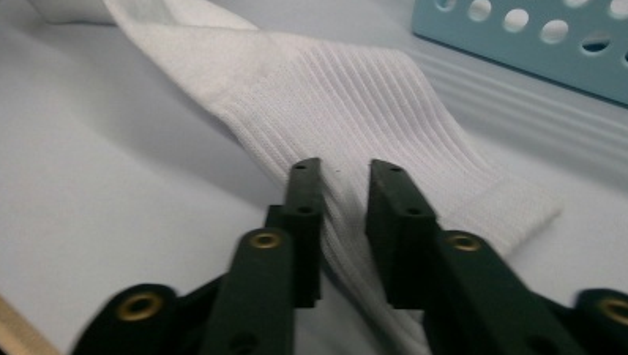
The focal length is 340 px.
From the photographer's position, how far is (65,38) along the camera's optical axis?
16.9cm

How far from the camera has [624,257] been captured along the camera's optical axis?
104mm

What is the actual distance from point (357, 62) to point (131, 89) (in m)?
0.099

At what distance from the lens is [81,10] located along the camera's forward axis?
0.555 ft

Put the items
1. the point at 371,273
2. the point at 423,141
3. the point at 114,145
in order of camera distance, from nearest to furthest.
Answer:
the point at 371,273 < the point at 423,141 < the point at 114,145

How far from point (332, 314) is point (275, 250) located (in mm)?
38

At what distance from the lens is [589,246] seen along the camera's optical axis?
0.349ft

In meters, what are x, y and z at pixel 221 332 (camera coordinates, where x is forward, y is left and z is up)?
(0.047, 0.013, -0.021)

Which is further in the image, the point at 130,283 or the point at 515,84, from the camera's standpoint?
the point at 515,84

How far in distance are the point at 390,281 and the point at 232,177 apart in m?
0.070

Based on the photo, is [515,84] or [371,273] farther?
[515,84]

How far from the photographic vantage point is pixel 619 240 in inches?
4.25

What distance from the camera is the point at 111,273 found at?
0.340ft

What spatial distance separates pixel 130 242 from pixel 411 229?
3.48 inches

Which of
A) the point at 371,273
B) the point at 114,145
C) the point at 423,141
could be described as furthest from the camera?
the point at 114,145

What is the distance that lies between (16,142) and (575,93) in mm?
230

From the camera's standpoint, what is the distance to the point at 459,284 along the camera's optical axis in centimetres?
5.5

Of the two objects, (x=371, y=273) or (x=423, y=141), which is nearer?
(x=371, y=273)

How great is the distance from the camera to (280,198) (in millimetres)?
107

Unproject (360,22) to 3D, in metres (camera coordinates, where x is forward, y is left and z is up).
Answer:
(0.175, -0.024, 0.079)

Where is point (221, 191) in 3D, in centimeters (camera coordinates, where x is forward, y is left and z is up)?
(11.8, 3.2, -0.5)

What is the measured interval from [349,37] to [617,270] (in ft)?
0.456

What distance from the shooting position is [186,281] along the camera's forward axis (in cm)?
10.2
